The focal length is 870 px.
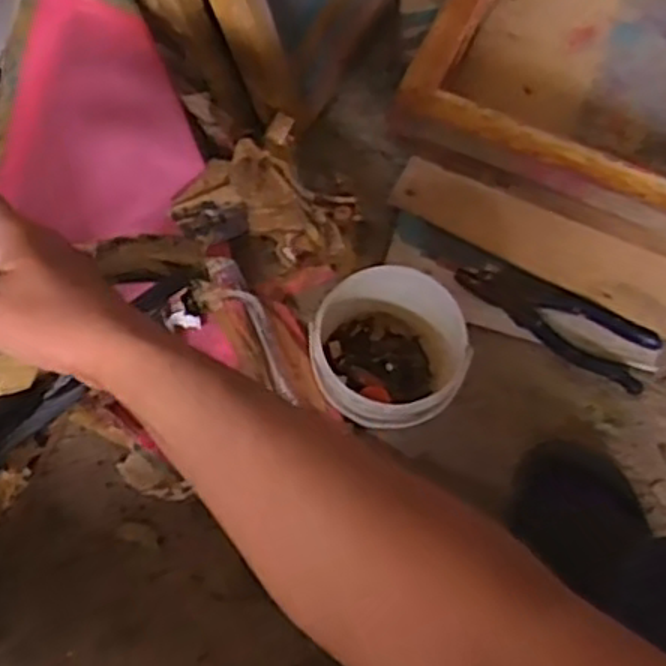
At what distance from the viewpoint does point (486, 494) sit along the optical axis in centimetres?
79.5

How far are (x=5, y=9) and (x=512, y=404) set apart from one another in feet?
1.864

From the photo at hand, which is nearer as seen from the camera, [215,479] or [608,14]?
[215,479]

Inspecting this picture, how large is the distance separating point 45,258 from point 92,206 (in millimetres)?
369

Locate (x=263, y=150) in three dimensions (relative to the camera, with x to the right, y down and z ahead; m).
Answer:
(-0.063, -0.163, 0.762)

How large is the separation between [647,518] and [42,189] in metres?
0.618

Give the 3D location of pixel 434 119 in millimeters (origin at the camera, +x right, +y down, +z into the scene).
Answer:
(96, -205, 824)

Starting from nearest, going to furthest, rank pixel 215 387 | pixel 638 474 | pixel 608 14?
pixel 215 387
pixel 638 474
pixel 608 14

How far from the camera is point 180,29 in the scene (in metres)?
0.746

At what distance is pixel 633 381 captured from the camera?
830mm

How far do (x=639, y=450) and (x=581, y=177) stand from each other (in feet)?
0.830

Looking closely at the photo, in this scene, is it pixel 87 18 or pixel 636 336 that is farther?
pixel 636 336

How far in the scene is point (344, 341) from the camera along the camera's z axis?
83.0cm

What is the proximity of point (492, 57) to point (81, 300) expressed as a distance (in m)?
0.632

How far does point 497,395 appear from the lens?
816 mm

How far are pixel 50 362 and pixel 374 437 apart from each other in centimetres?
42.7

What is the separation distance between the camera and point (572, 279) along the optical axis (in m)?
0.853

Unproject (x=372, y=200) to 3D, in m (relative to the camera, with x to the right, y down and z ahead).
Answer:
(0.040, -0.138, 0.892)

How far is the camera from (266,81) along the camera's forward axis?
2.564 feet

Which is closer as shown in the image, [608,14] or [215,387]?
[215,387]

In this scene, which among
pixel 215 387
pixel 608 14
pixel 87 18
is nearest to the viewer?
pixel 215 387

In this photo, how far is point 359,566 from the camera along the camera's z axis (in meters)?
0.406

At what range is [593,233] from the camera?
839 millimetres
